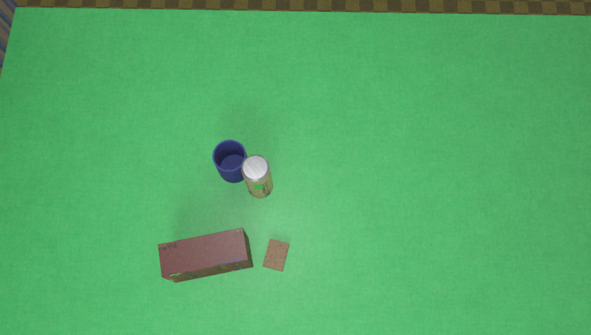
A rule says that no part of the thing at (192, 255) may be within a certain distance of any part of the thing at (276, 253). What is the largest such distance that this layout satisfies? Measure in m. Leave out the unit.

0.018

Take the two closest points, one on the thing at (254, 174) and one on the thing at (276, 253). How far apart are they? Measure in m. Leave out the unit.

0.087

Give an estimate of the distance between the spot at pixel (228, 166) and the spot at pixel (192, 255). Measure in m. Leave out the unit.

0.233

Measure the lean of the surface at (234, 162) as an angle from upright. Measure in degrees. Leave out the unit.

90

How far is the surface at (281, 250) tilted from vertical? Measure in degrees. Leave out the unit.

90

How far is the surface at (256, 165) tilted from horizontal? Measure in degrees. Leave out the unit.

0

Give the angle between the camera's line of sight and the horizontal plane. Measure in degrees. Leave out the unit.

72

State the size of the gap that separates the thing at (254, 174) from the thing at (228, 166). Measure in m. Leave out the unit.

0.010

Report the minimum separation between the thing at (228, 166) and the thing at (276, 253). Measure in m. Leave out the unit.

0.138

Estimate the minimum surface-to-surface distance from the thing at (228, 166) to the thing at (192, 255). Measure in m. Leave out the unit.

0.119

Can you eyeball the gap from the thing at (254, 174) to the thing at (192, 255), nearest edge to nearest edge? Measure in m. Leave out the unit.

0.083

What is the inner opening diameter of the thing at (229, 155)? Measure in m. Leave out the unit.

0.060

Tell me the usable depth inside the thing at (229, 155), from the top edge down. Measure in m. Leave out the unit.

0.079

